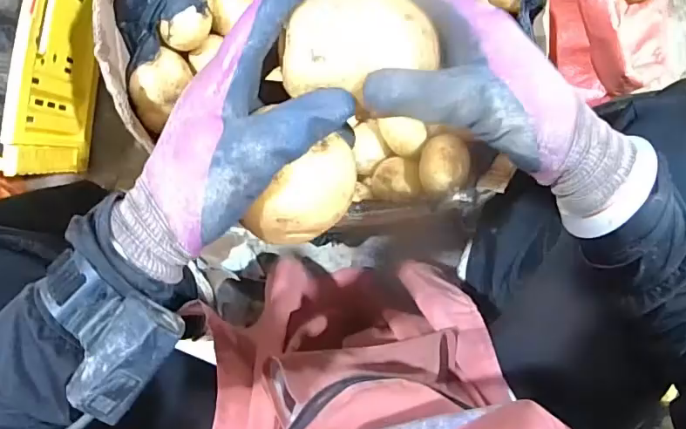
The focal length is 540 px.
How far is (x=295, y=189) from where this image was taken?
280 mm

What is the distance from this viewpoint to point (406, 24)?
0.266 m

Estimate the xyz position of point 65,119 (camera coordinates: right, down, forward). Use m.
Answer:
(-0.377, -0.135, 0.656)

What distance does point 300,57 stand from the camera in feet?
0.865

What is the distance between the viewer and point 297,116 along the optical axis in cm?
25.6

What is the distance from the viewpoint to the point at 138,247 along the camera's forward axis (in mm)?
263

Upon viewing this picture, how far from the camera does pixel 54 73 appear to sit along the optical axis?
0.613 metres

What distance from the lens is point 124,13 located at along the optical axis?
0.519 metres

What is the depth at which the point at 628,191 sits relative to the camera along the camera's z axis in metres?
0.268

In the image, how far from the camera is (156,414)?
1.205 ft
